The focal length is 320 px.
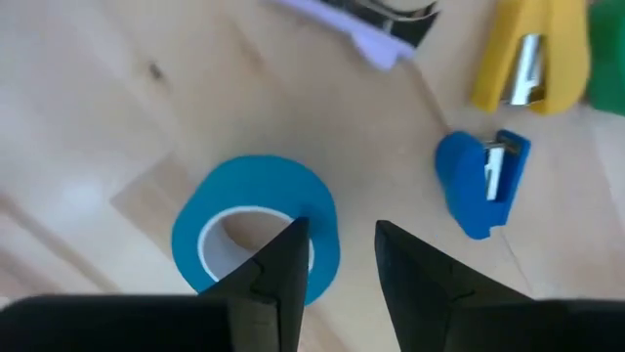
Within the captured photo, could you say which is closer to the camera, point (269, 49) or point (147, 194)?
point (269, 49)

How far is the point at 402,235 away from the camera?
0.09 m

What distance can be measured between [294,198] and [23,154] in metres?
0.11

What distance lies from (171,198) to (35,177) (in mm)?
56

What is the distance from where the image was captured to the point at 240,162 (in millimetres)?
122

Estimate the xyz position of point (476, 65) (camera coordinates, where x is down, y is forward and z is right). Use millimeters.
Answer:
(-39, 108, 56)

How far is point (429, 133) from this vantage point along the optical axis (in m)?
0.12

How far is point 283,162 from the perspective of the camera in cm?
12.3

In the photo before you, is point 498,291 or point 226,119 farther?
point 226,119

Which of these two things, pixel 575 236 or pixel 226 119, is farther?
pixel 575 236

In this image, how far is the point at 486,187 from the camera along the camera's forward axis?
0.373 ft

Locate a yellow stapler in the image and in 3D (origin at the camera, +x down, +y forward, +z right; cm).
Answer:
[532, 54], at (-3.7, 9.4, 6.6)

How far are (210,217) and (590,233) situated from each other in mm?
161

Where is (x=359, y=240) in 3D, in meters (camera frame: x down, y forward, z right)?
(0.028, 0.142, 0.021)

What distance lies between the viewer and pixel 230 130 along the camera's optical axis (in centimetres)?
12.0

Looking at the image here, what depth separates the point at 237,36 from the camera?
106 millimetres

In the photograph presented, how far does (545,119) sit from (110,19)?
15.7cm

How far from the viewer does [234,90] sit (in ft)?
0.37
